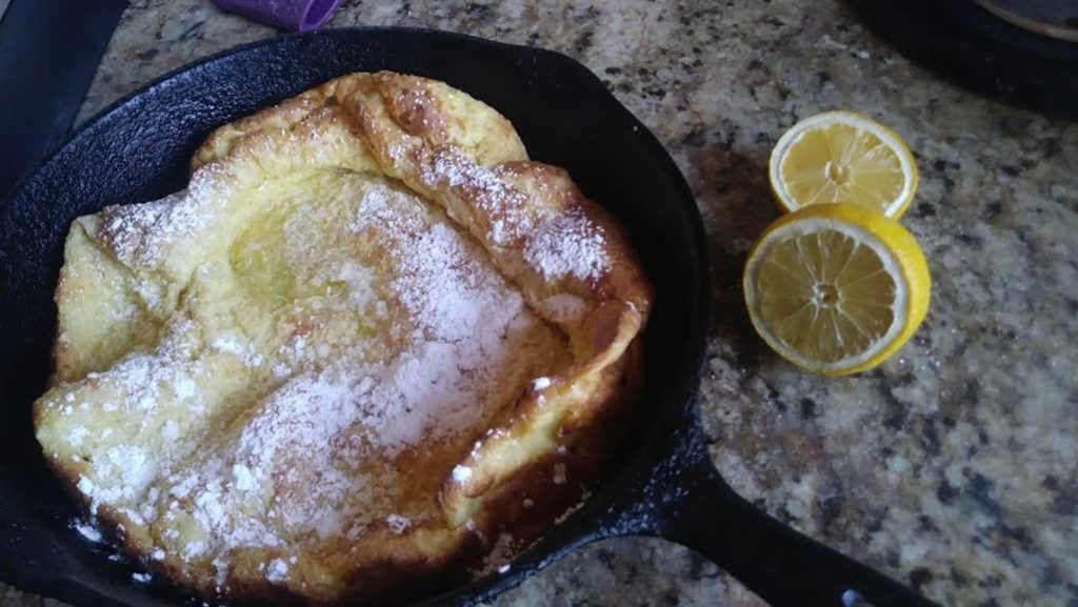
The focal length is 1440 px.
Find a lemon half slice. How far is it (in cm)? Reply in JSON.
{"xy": [837, 288], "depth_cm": 46.5}
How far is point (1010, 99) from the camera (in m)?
0.540
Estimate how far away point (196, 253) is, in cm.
50.8
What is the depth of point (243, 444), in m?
0.464
